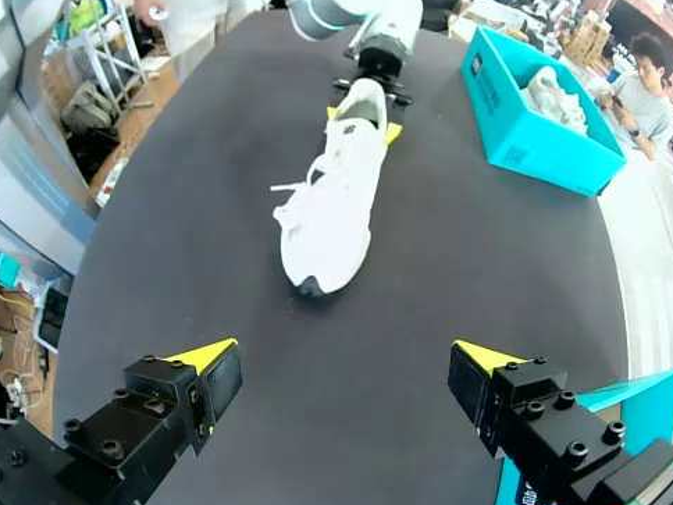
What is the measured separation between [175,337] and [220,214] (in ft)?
0.575

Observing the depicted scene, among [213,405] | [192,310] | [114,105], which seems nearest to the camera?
[213,405]

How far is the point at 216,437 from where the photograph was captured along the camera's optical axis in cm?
26.8

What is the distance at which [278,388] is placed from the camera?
0.301 meters

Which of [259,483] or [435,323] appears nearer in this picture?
[259,483]

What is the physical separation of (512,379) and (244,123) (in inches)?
20.29

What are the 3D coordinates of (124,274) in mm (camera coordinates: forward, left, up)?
(333, 298, -35)

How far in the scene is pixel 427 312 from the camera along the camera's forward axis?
349 millimetres

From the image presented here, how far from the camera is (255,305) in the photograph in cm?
33.7

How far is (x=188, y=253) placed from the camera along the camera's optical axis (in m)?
0.355

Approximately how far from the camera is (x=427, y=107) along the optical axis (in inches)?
20.14

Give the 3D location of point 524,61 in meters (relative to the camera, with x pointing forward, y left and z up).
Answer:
(0.528, -0.494, 0.497)

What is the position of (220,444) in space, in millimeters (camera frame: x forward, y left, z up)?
(265, 134, -222)

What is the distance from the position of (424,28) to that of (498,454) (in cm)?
197.3

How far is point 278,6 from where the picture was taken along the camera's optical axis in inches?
58.94

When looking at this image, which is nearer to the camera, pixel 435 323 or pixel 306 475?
pixel 306 475

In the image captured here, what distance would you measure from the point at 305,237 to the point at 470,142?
0.383 metres

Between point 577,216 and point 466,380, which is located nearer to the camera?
point 466,380

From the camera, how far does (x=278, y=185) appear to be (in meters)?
0.408

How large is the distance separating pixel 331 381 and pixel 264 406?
0.269 ft

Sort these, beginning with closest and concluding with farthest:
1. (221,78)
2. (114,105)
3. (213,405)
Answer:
(213,405)
(221,78)
(114,105)

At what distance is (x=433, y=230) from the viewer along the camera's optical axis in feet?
1.302

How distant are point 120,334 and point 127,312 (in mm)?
33
